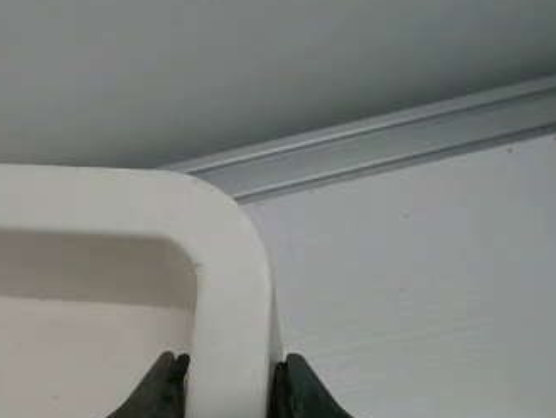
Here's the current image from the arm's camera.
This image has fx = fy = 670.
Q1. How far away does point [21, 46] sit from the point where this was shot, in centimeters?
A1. about 38.6 cm

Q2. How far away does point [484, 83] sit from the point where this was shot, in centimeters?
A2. about 52.1 cm

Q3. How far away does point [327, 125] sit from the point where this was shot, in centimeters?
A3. about 51.3 cm

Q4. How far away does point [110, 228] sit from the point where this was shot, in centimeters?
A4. about 13.3 cm

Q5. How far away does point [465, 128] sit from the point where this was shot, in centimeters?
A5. about 49.5 cm

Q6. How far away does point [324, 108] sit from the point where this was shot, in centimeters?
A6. about 49.8 cm

